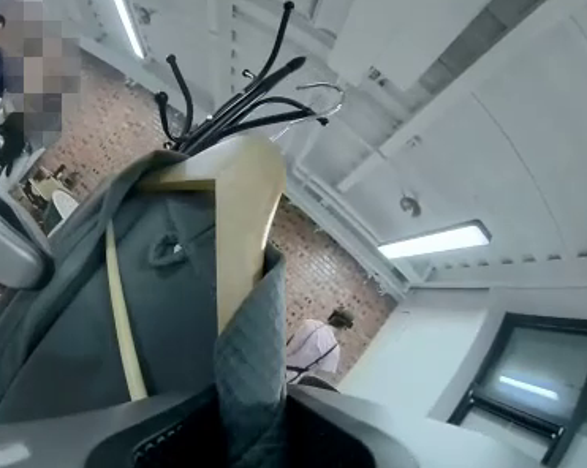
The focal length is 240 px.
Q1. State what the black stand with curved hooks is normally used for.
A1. It is normally used for hanging up coats, hats and other clothing.

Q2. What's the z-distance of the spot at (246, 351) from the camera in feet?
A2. about 0.3 ft

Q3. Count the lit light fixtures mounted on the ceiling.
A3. There are two lit light fixtures on the ceiling.

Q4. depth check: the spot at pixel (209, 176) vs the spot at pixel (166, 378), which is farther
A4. the spot at pixel (209, 176)

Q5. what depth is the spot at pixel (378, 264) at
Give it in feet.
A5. about 10.0 ft

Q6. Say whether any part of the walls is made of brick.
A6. Yes, part is brick.

